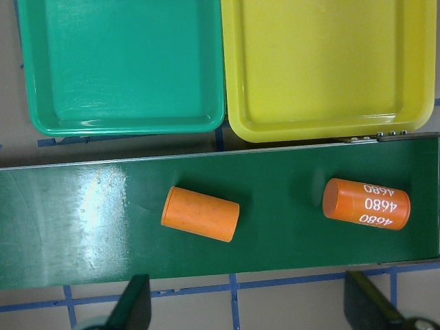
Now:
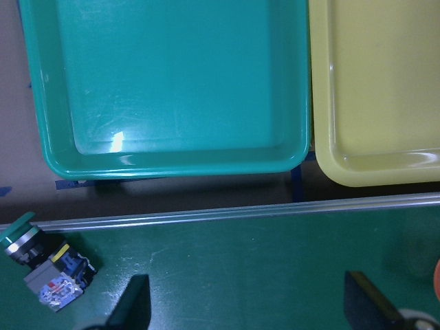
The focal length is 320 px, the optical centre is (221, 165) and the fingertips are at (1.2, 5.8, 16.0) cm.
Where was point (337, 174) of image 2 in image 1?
[245, 133]
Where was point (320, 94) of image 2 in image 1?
[230, 78]
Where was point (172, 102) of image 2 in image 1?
[128, 82]
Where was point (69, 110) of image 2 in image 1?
[51, 84]
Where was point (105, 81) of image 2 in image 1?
[79, 64]
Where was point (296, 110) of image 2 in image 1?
[215, 90]
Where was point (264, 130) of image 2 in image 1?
[195, 105]
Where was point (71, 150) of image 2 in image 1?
[51, 114]
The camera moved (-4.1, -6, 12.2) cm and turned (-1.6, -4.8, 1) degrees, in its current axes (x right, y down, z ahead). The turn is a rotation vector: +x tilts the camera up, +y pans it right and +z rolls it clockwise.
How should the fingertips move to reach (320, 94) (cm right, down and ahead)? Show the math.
Match in image 1: (230, 78)
Lens distortion: small
Without the rotation = (230, 78) rotated by (1.6, 4.8, -1) degrees = (256, 67)
Disparity in x = 256 - 320 = -64 px
Pixels from centre = 256 - 221 = 35 px
Depth = (focal length * move right - pixels from centre * move ahead) / disparity = (320 * (-4.1) - 35 * 12.2) / (-64) = (-1312 - 427) / (-64) = -1739 / (-64) = 27.2 cm
Right of the camera = (x - centre x) * depth / focal length = (320 - 221) * 27.2 / 320 = 8.4 cm
Down from the camera = (y - centre y) * depth / focal length = (94 - 165) * 27.2 / 320 = -6.0 cm
Offset = (right, down, depth) - fingertips = (8.4, -6.0, 27.2) - (1.2, 5.8, 16.0) = (7.2, -11.8, 11.2) cm
Would the fingertips close on that exact spot? no
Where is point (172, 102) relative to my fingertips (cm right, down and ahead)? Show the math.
Match in image 1: (128, 82)
Lens distortion: small
Without the rotation = (128, 82) rotated by (1.6, 4.8, -1) degrees = (154, 76)
Disparity in y = 76 - 102 = -26 px
Pixels from centre = 76 - 165 = -89 px
Depth = (focal length * move down - pixels from centre * move ahead) / disparity = (320 * (-6) - (-89) * 12.2) / (-26) = (-1920 - (-1085.8)) / (-26) = -834.2 / (-26) = 32.1 cm
Right of the camera = (x - centre x) * depth / focal length = (172 - 221) * 32.1 / 320 = -4.9 cm
Down from the camera = (y - centre y) * depth / focal length = (102 - 165) * 32.1 / 320 = -6.3 cm
Offset = (right, down, depth) - fingertips = (-4.9, -6.3, 32.1) - (1.2, 5.8, 16.0) = (-6.1, -12.1, 16.1) cm
Would the fingertips close on that exact spot? no
